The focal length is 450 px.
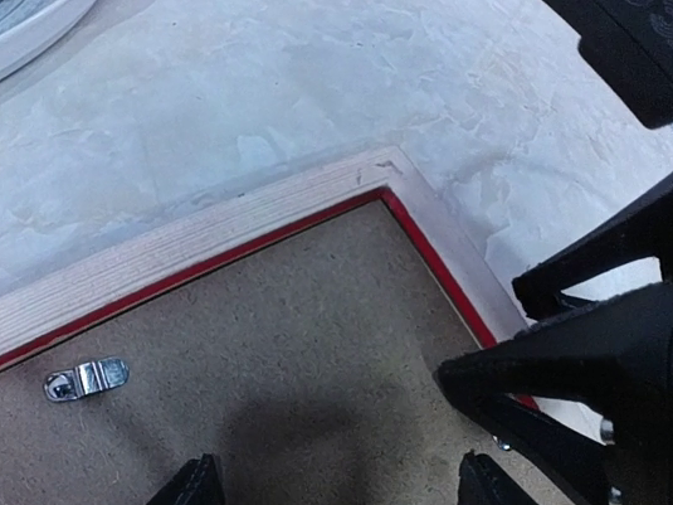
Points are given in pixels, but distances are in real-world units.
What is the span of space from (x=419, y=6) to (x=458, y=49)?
43mm

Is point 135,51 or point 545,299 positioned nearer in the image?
point 545,299

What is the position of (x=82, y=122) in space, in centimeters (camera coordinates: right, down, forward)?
(-9.5, -4.9, 14.3)

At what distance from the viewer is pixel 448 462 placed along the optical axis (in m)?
0.121

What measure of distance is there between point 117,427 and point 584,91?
1.124 feet

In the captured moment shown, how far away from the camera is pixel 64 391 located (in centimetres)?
9.9

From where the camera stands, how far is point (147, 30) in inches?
6.86

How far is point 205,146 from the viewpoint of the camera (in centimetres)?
15.5

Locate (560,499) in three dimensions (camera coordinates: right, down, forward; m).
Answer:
(0.077, 0.084, 0.123)

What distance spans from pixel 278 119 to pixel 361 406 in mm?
113

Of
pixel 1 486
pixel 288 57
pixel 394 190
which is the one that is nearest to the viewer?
pixel 1 486

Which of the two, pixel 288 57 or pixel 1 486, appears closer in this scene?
pixel 1 486

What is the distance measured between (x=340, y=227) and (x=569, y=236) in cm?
12.2

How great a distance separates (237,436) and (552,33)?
37.4 centimetres

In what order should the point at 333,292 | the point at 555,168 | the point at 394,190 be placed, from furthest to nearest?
1. the point at 555,168
2. the point at 394,190
3. the point at 333,292

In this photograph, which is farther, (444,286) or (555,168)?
(555,168)

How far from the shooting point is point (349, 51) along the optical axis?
0.206m

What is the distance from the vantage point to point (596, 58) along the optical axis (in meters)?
0.065

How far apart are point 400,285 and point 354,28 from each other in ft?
0.493

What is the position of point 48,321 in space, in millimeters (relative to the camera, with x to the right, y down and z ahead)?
(-79, 19, 103)

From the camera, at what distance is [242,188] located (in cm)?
15.1

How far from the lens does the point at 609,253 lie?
0.373 feet

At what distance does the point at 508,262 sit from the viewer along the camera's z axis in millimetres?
175
